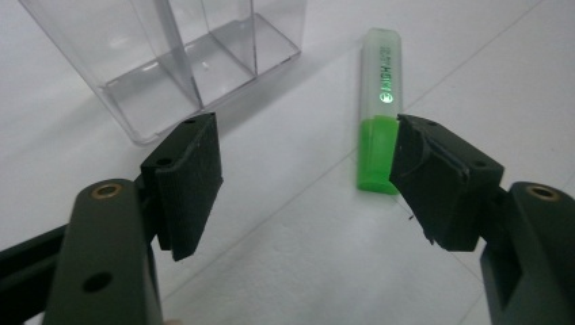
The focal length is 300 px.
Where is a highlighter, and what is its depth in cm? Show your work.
Location: (379, 107)
Edge pixels: (358, 111), (400, 112)
Apparent size = sqrt((400 - 358)^2 + (112 - 111)^2) = 42 px
Actual size ≈ 2.4 cm
Depth = focal length * actual size / apparent size = 300 * 2.4 / 42 = 17.1 cm
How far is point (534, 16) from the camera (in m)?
0.233
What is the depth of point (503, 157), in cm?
17.0
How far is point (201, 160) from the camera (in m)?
0.093
